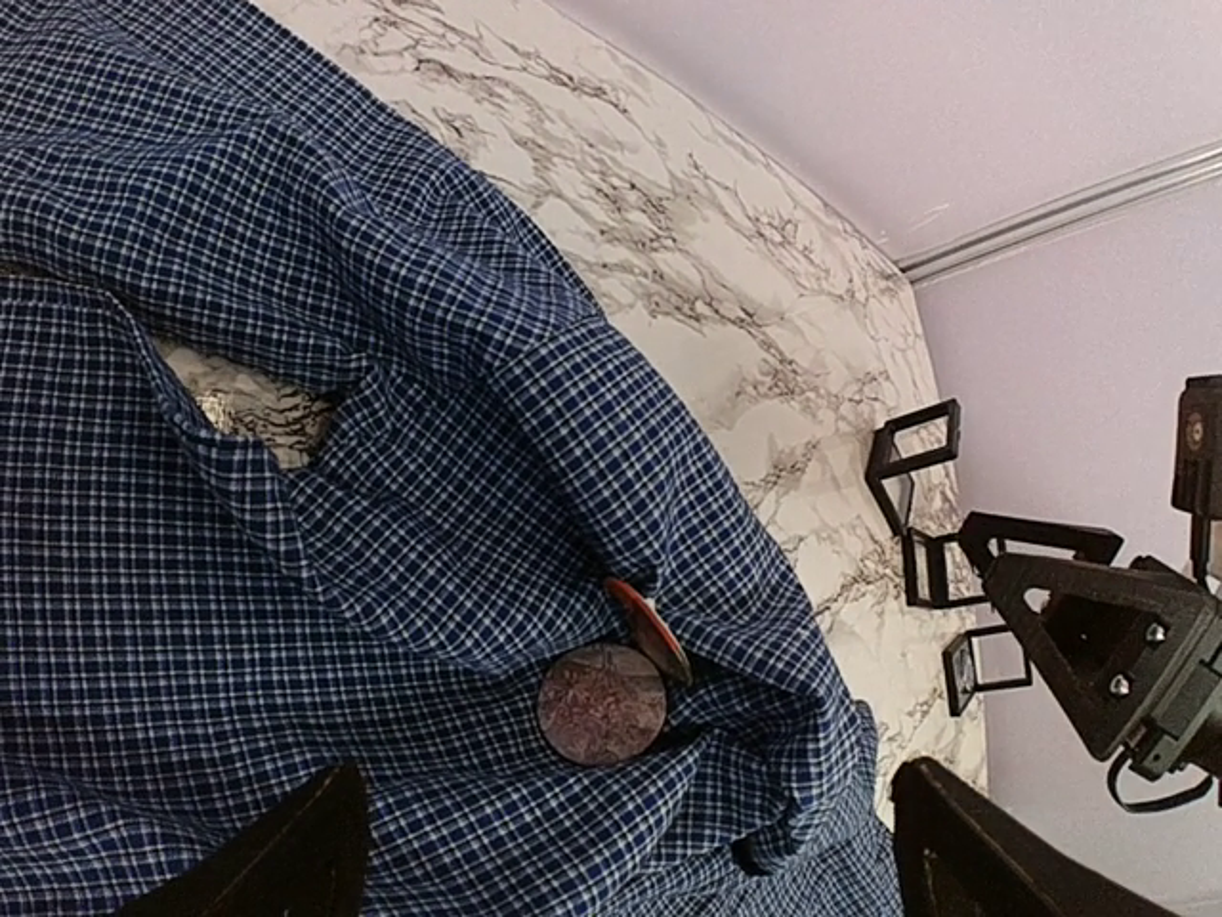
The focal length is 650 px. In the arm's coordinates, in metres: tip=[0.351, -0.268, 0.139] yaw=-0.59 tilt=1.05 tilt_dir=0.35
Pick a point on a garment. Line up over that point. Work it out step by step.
Garment: at (226, 625)
Spot straight below the gripper: (356, 744)
Offset right in the image ≈ -0.041 m
Offset up in the image ≈ 0.032 m
Image right, in the arm's axes = (cos(yaw), sin(yaw)) = (cos(-0.59), sin(-0.59)) = (0.831, -0.556)
Image up, in the arm's axes = (-sin(yaw), cos(yaw)) = (0.556, 0.831)
Move = offset right · image right + offset up · image up = -0.041 · (0.831, -0.556) + 0.032 · (0.556, 0.831) = (-0.016, 0.049) m
Goal = tip + move = (0.351, -0.268) + (-0.016, 0.049) = (0.335, -0.219) m
Length of the move = √((-0.016)² + 0.049²) = 0.052 m
Lined up to begin with (within 0.02 m)? 0.052 ≥ 0.02, so no
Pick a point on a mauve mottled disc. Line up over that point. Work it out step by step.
Mauve mottled disc: at (604, 692)
Spot straight below the gripper: (356, 744)
Offset right in the image ≈ 0.075 m
Offset up in the image ≈ 0.019 m
Image right, in the arm's axes = (cos(yaw), sin(yaw)) = (cos(-0.59), sin(-0.59)) = (0.831, -0.556)
Image up, in the arm's axes = (-sin(yaw), cos(yaw)) = (0.556, 0.831)
Move = offset right · image right + offset up · image up = 0.075 · (0.831, -0.556) + 0.019 · (0.556, 0.831) = (0.073, -0.026) m
Goal = tip + move = (0.351, -0.268) + (0.073, -0.026) = (0.424, -0.294) m
Length of the move = √(0.073² + (-0.026)²) = 0.077 m
Lined up to begin with (within 0.02 m)? 0.077 ≥ 0.02, so no
